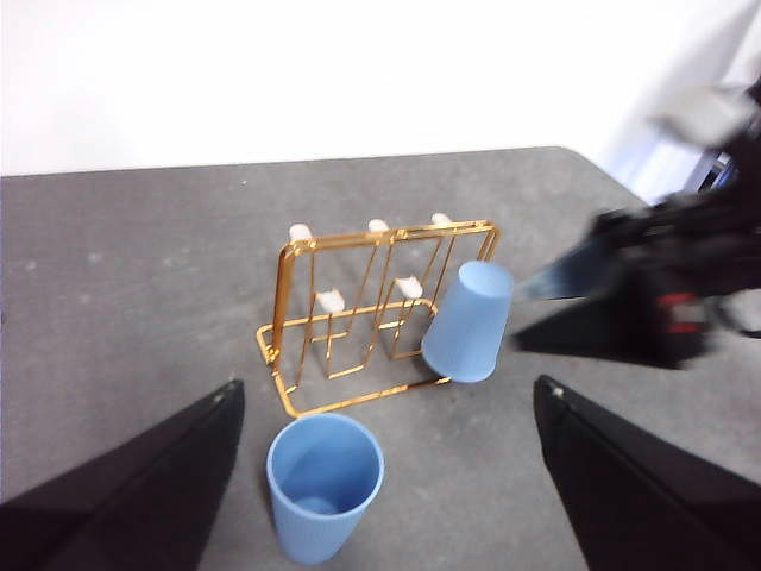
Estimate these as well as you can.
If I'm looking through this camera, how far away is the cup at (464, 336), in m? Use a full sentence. The cup at (464, 336) sits 0.539 m from the camera.
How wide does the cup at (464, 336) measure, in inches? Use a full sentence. The cup at (464, 336) is roughly 2.7 in across.
